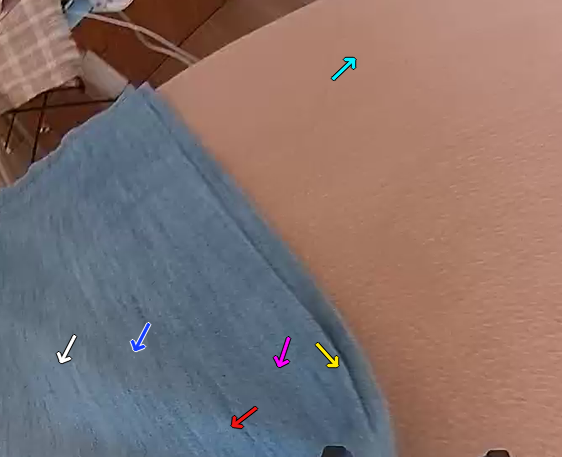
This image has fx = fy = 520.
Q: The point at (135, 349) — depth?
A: 25.4 cm
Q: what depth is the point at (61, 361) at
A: 27.4 cm
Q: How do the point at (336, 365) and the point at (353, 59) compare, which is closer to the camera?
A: The point at (336, 365)
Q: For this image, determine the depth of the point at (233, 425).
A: 20.3 cm
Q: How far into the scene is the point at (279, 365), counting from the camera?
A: 21.2 cm
